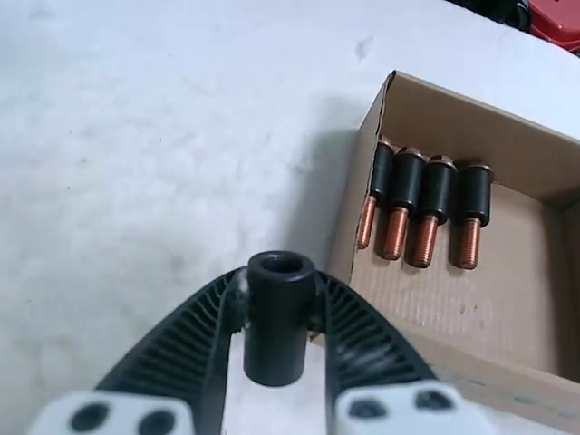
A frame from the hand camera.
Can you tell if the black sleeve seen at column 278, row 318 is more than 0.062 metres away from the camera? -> Yes
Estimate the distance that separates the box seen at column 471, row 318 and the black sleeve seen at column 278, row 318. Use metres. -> 0.139
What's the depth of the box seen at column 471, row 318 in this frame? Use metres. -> 0.219
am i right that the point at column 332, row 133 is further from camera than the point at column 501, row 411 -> Yes
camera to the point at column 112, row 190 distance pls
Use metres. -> 0.209
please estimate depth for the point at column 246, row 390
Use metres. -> 0.185
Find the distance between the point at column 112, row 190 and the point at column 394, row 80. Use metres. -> 0.162
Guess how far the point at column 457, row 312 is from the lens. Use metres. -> 0.219
